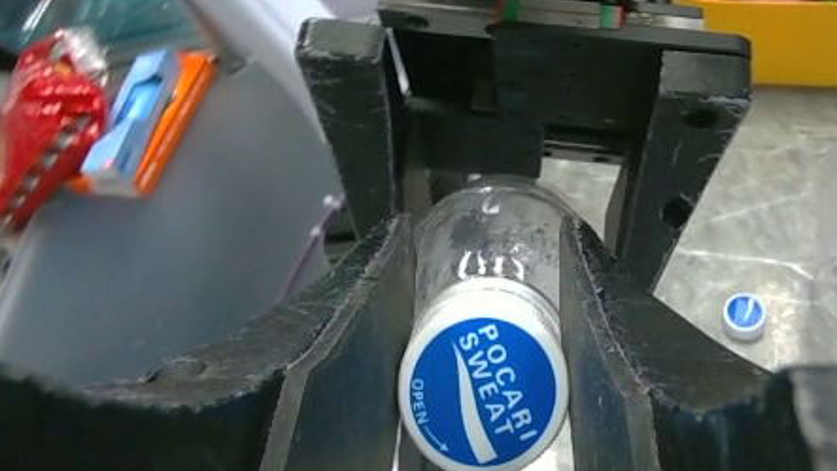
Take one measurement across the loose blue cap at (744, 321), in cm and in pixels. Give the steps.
Physical size ≈ 3.3 cm
Edge pixels: (744, 294), (744, 341)
Apparent size = 341 - 294 = 47 px
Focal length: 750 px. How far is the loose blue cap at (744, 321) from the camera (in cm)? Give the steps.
Distance from the camera = focal length * physical size / apparent size = 750 * 3.3 / 47 = 52.7 cm
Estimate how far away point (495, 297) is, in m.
0.117
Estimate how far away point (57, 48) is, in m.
0.813
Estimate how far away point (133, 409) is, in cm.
3.9
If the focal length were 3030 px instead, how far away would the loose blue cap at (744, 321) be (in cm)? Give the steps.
Distance from the camera = focal length * physical size / apparent size = 3030 * 3.3 / 47 = 212.7 cm
